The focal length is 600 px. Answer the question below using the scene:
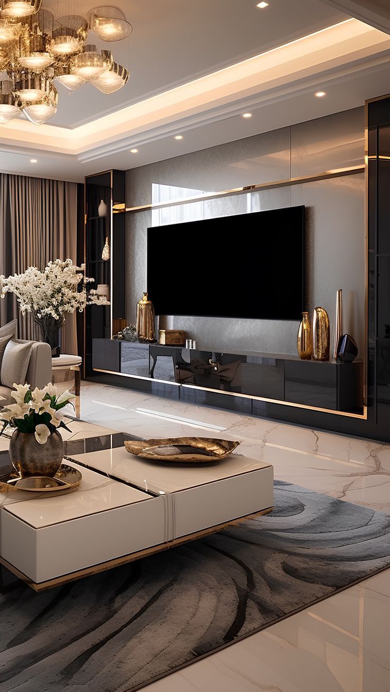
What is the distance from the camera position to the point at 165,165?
6453mm

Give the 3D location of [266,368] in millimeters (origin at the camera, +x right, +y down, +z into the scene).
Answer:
(597, 187, 5000)

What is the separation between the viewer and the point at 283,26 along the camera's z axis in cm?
372

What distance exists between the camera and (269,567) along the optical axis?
2.28 m

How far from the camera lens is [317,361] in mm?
4633

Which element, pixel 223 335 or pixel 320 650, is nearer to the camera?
pixel 320 650

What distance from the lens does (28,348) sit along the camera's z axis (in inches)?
173

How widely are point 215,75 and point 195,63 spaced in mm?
492

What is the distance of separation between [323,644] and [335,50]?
3658 millimetres

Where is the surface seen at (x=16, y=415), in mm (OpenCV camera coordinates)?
(-643, 251, 2160)

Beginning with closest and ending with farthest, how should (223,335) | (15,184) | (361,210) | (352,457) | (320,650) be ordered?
(320,650)
(352,457)
(361,210)
(223,335)
(15,184)

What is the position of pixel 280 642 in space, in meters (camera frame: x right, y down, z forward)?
(0.26, 0.89, 1.80)

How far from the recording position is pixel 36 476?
220 centimetres

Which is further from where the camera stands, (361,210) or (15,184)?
(15,184)

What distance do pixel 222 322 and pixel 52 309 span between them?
1767 mm

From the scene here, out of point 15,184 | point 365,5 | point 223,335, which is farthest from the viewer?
point 15,184

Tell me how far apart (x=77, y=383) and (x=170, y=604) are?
10.9 ft

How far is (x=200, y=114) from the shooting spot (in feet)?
16.1

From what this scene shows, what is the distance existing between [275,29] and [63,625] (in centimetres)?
356

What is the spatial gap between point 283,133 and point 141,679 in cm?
459

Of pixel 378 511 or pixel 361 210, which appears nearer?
pixel 378 511

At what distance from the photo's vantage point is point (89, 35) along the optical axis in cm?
394

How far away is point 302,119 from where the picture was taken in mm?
4910
